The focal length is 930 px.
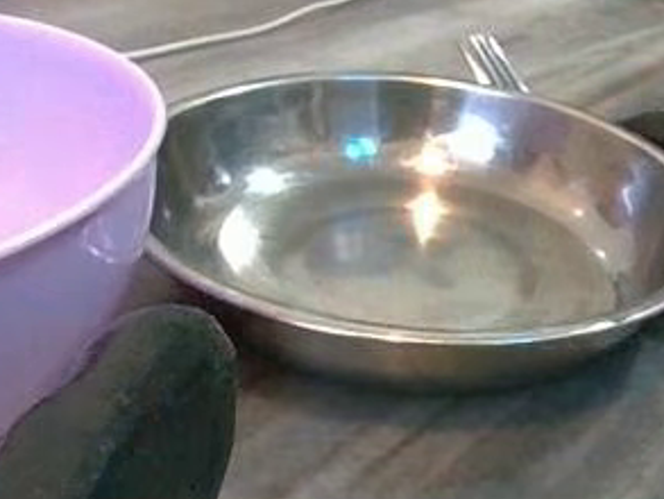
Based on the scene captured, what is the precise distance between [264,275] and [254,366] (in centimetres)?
3.4

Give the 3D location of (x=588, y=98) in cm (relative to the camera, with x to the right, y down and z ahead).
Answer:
(11.2, -6.6, 39.4)

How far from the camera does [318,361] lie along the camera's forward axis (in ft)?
0.644

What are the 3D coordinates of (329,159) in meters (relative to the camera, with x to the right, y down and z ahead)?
(0.000, -0.027, 0.282)

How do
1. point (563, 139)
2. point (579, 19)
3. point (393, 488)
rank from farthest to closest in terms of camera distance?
point (579, 19)
point (563, 139)
point (393, 488)

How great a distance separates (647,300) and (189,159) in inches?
5.04

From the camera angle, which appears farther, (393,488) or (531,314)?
(531,314)

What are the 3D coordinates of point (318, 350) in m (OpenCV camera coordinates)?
(-0.003, 0.021, 0.192)

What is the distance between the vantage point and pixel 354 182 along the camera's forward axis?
27.9cm

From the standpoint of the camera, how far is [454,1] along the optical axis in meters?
0.527

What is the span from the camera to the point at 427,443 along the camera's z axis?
0.192 meters

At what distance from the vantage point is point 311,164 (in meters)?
0.279

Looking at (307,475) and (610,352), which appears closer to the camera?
(307,475)

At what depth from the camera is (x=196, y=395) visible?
0.290ft

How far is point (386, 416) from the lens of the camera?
199mm

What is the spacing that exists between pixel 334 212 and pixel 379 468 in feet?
0.329

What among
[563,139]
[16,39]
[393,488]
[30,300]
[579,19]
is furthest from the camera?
[579,19]

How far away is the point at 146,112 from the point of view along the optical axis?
0.190 meters

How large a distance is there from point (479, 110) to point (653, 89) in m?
0.156

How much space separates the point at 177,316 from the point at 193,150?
6.60 inches

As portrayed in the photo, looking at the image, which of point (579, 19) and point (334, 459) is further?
point (579, 19)

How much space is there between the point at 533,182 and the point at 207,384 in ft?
0.685

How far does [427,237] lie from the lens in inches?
10.43
